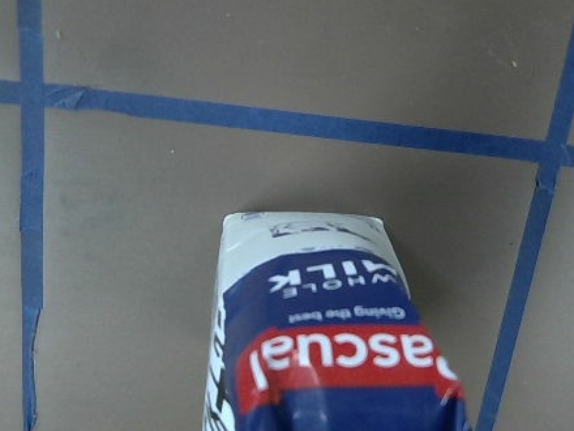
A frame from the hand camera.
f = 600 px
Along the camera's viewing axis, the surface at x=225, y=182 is 11.0 inches out.
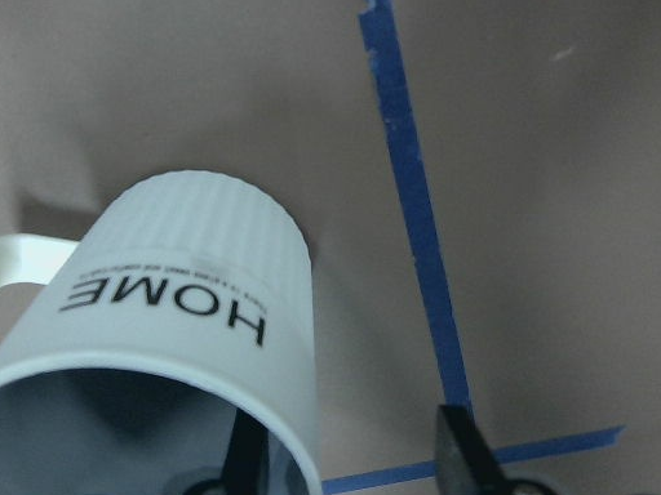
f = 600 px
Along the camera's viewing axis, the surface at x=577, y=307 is 8.9 inches out.
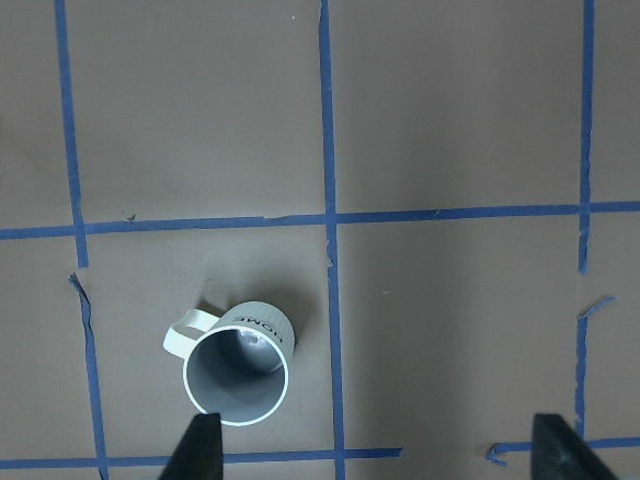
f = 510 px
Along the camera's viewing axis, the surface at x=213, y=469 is 5.3 inches out.
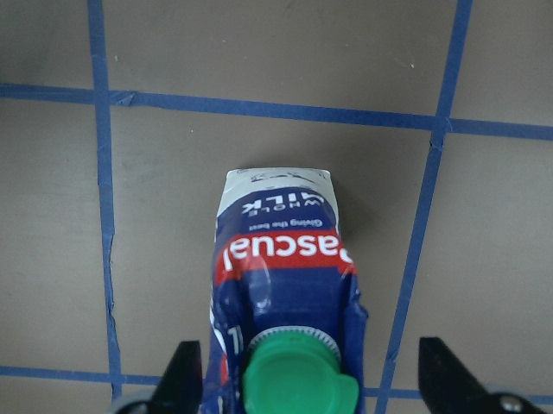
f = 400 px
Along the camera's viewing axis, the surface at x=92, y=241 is 12.1 inches out.
